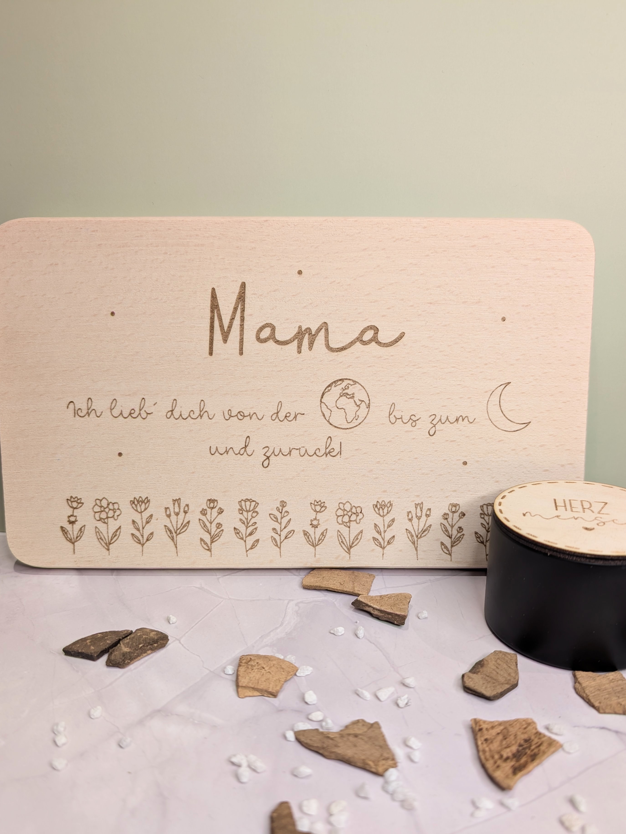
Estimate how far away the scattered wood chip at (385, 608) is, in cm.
24.9
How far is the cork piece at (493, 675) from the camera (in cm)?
21.3
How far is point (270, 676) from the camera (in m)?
0.210
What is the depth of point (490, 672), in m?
0.211
